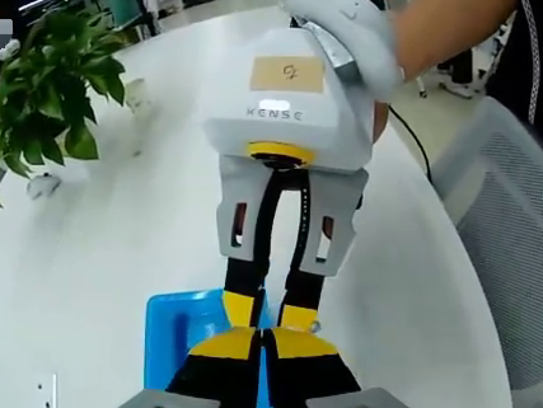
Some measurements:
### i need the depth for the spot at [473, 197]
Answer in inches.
11.8 inches or so.

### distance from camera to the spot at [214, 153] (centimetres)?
It's about 44.3 centimetres away.

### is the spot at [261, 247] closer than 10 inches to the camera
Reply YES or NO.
YES

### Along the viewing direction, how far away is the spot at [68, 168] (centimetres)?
I'd estimate 51.3 centimetres.

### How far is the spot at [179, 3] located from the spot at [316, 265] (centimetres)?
About 635.5 centimetres apart.

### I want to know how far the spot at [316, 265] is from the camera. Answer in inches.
I'd estimate 5.9 inches.

